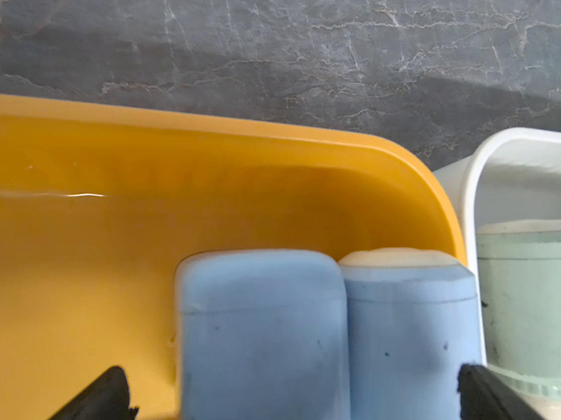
In terms of distance from the viewer, the yellow bin at (10, 218) is, compared with the white tub at (534, 173), closer.
If the white tub at (534, 173) were picked up and set down at the yellow bin at (10, 218), it would have traveled across the image to the left.
